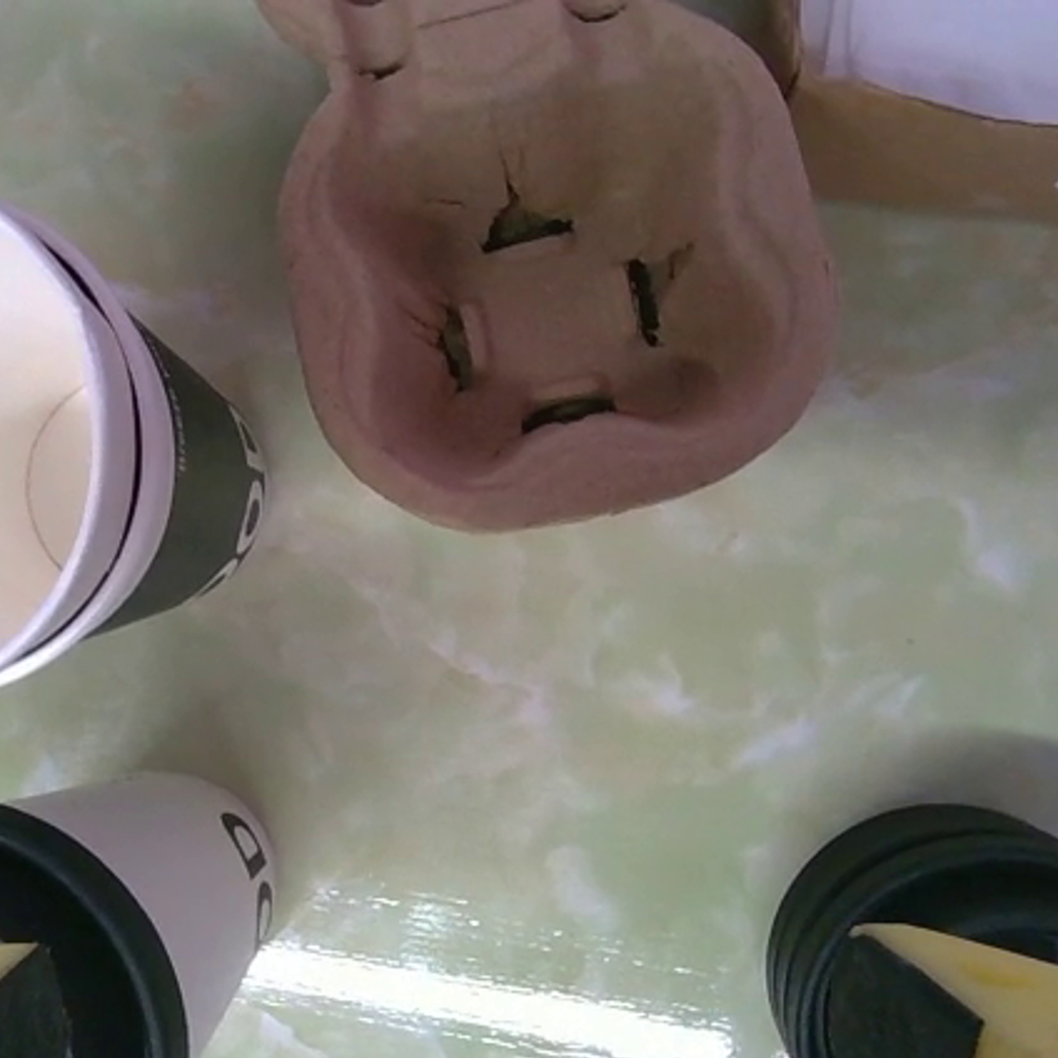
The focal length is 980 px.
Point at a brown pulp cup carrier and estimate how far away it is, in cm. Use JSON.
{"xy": [562, 288], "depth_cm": 23.5}
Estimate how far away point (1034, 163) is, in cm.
20.4
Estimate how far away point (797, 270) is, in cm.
18.7
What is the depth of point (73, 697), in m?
0.285
